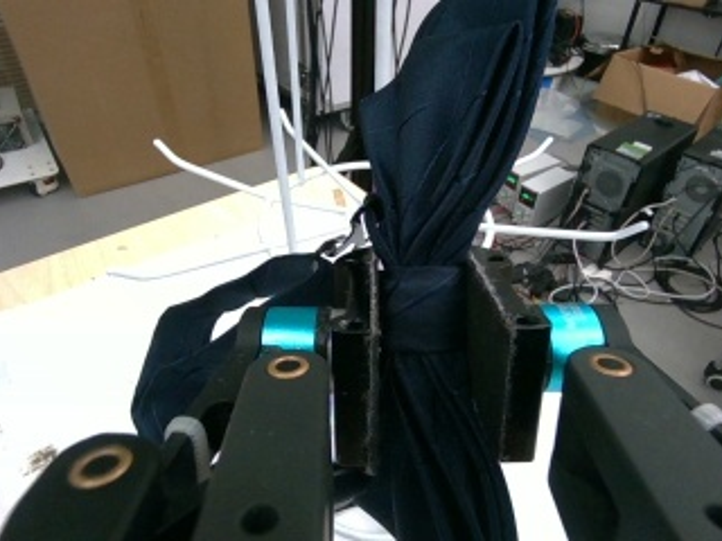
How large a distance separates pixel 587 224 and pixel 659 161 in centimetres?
26.0

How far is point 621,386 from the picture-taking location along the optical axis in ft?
0.204

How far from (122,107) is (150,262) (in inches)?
57.12

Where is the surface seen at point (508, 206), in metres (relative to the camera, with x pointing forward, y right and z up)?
(1.737, 0.526, 0.229)

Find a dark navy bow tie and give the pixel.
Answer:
(432, 305)

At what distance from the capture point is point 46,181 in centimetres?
174.5

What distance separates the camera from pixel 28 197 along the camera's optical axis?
1780 mm

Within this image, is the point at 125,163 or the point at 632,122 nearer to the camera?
the point at 632,122

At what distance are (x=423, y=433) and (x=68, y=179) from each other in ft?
6.938

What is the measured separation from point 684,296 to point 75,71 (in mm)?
1994

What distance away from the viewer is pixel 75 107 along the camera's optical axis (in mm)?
1628

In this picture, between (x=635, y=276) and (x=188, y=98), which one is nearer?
(x=635, y=276)

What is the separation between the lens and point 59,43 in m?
1.507

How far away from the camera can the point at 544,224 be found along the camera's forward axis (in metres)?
1.690

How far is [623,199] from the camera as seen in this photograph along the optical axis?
1.383 meters

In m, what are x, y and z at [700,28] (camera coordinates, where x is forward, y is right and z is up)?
(2.443, 1.726, 1.234)

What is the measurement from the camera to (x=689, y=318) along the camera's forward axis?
1.364 meters

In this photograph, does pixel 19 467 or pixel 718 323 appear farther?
pixel 718 323
